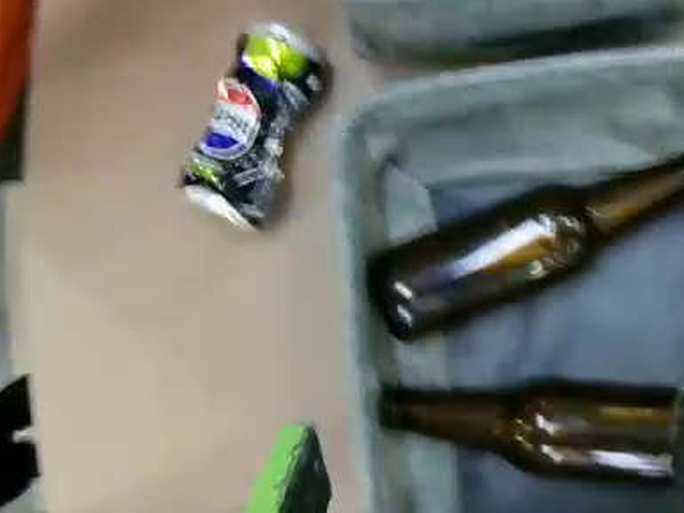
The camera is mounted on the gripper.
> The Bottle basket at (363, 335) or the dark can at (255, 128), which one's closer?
the Bottle basket
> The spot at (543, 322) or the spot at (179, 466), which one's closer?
the spot at (543, 322)
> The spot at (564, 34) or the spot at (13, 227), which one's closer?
the spot at (564, 34)
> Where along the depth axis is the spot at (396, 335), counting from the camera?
around 33.8 cm
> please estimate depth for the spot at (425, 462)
around 36.9 cm
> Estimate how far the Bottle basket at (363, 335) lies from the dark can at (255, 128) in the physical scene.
around 15.4 cm
